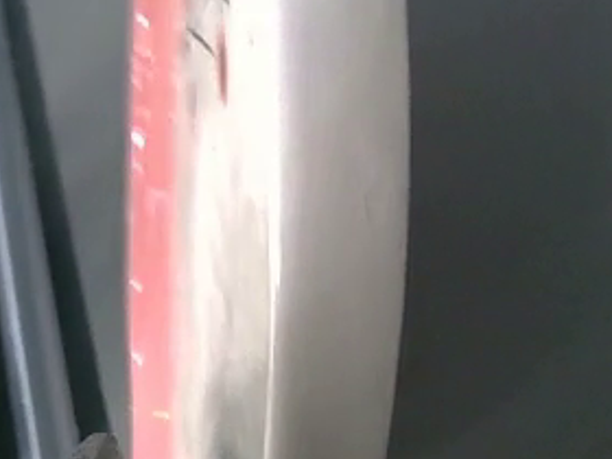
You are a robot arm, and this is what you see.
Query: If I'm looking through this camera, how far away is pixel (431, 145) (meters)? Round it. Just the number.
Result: 0.23
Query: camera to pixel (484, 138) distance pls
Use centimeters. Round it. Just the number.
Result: 22
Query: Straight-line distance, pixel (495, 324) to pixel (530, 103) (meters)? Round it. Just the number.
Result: 0.05
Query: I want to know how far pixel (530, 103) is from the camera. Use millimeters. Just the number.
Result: 212
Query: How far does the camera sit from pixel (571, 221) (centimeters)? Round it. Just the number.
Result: 20
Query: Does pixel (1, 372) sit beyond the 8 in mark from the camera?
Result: yes
